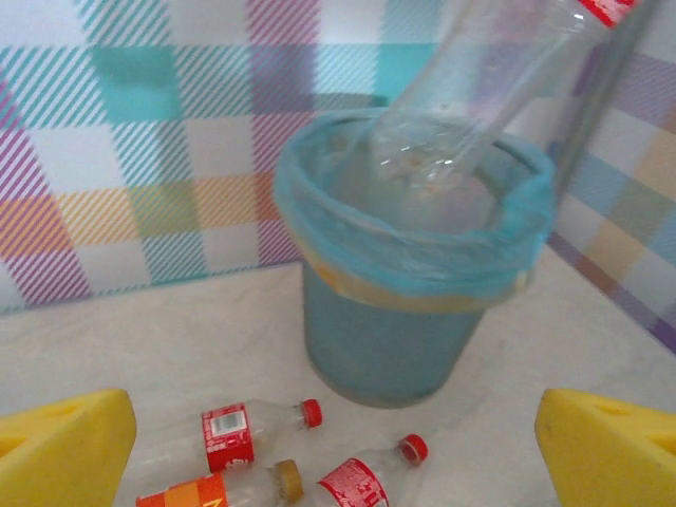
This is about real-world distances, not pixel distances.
[request] What is the Euclidean distance between point x=506, y=245 and point x=37, y=225?
[reply] 57.7 centimetres
[request] What is the Euclidean distance between point x=594, y=423 and point x=409, y=44?
[reply] 59.2 centimetres
[request] What is the Euclidean distance between point x=90, y=68 and point x=555, y=305?
[reply] 73.9 centimetres
[request] What distance is point x=594, y=423 from the camera at?
[reply] 7.4 centimetres
[request] What is the depth value of point x=409, y=44?
[reply] 56.9 centimetres
[request] How far is point x=555, y=305 from where the picture was taken?
[reply] 68.4 centimetres
[request] Which lies at the greater depth: point x=37, y=225 or point x=300, y=463?
[reply] Point x=37, y=225
